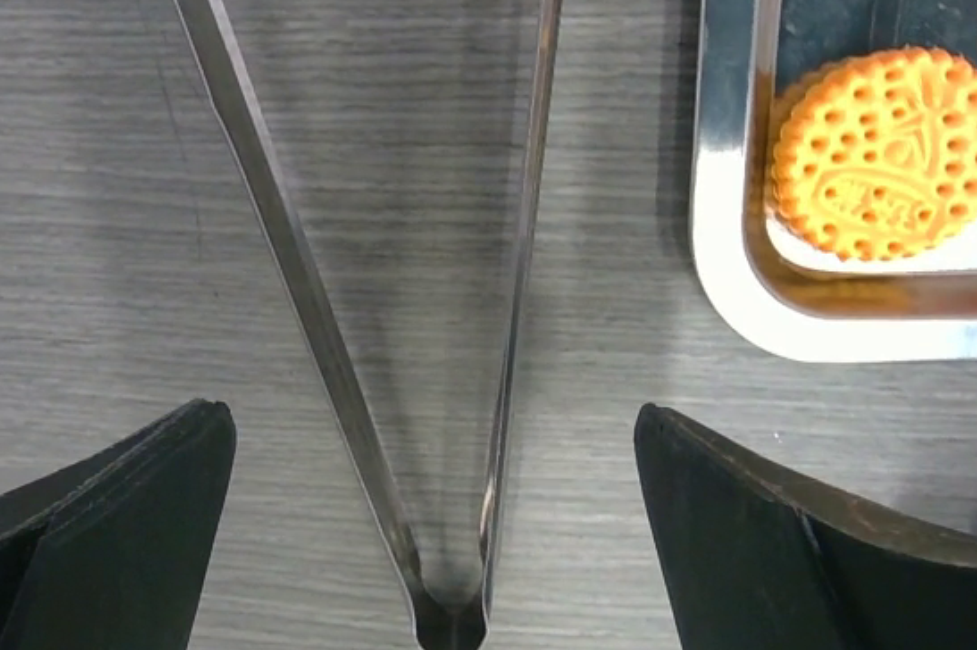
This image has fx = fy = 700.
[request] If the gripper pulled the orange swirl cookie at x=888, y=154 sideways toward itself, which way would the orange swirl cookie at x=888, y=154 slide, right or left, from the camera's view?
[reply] Left.
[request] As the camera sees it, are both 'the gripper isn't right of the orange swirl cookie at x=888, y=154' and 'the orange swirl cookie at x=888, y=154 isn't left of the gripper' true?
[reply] Yes.
